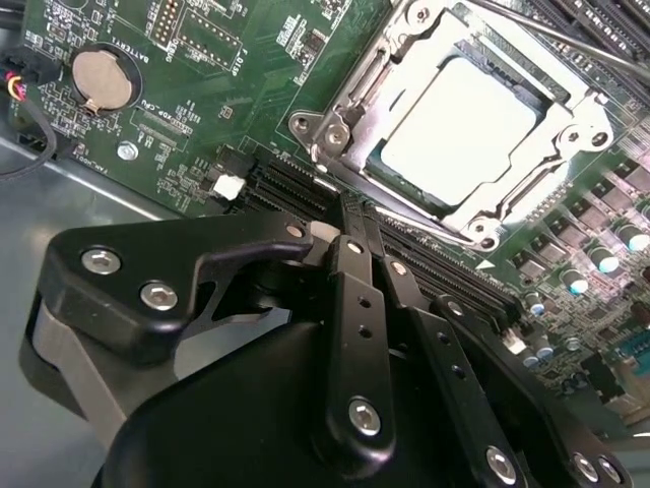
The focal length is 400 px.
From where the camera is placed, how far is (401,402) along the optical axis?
78mm

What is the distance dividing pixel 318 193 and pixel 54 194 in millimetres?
99

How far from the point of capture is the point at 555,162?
0.482ft

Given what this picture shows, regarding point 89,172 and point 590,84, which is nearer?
point 590,84

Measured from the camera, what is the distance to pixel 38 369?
0.249 feet

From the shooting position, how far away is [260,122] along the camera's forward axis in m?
0.15

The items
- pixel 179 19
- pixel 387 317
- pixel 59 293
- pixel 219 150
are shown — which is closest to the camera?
pixel 59 293

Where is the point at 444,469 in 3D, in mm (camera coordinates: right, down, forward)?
(20, 38, 67)

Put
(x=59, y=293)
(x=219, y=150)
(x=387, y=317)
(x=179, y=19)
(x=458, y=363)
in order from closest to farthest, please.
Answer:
1. (x=59, y=293)
2. (x=458, y=363)
3. (x=387, y=317)
4. (x=179, y=19)
5. (x=219, y=150)

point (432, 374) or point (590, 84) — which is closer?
point (432, 374)

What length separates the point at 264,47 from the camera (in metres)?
0.13

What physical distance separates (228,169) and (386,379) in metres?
0.10

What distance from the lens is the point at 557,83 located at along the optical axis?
13.5 centimetres

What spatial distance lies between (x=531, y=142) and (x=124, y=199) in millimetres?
158

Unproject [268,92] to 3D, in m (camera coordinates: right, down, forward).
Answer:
(-0.019, -0.053, 0.142)

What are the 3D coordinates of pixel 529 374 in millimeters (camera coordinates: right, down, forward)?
(52, 33, 101)

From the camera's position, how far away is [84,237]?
7.3 centimetres

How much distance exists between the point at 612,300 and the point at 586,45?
0.400 feet

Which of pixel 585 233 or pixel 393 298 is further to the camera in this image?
pixel 585 233

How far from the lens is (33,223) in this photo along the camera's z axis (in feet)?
0.47

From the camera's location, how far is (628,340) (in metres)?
0.20

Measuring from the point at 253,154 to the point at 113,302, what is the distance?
0.323 ft
